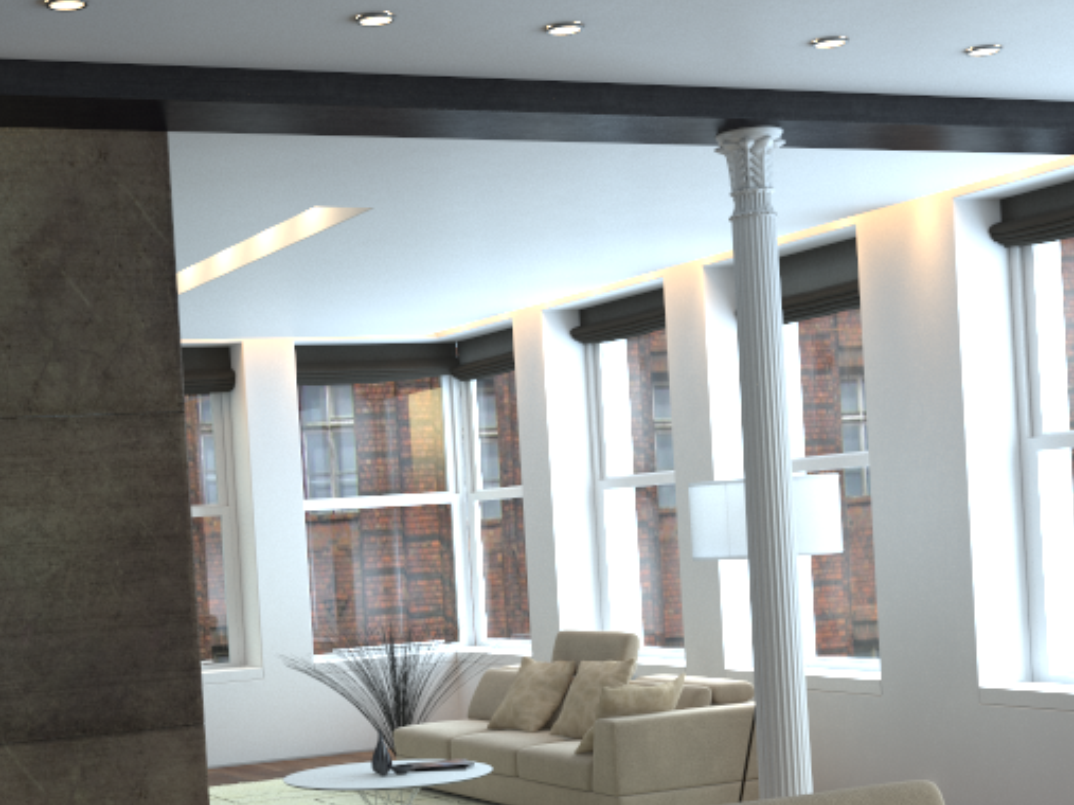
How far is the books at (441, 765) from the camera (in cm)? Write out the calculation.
Opposite edges: (398, 765), (475, 765)
Physical span ≈ 37.9 cm
Span in pixels = 475 − 398 = 77 px
Focal length ≈ 1880 px
Depth = focal length × physical span ÷ span in pixels = 1880 × 37.9 ÷ 77 = 925.4 cm
